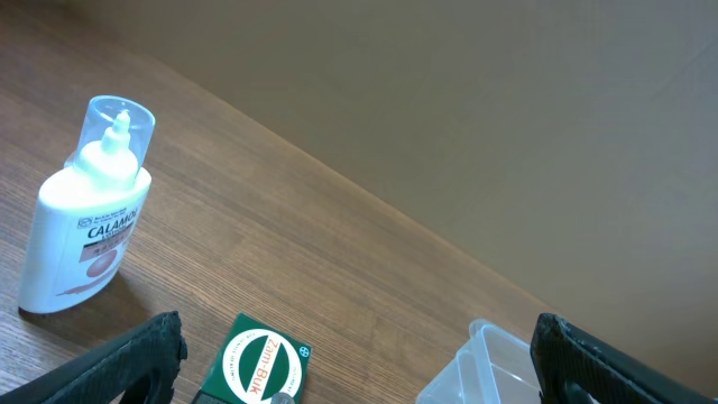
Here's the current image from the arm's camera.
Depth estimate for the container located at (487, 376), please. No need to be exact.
Depth: 24 cm.
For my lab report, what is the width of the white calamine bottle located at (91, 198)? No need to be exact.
Maybe 5 cm.
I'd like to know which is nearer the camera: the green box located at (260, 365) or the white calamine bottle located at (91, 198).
That's the white calamine bottle.
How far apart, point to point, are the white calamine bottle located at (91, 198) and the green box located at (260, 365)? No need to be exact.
About 14 cm, straight-line.
